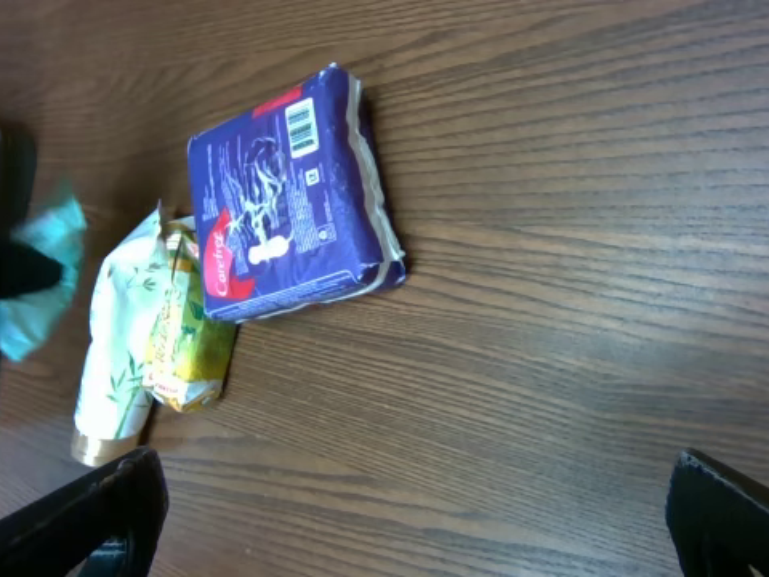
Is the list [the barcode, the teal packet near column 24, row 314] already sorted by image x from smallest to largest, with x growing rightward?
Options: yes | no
no
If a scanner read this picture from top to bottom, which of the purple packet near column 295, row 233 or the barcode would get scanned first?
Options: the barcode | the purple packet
the barcode
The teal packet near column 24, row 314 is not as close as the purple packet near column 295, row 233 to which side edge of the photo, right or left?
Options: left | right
right
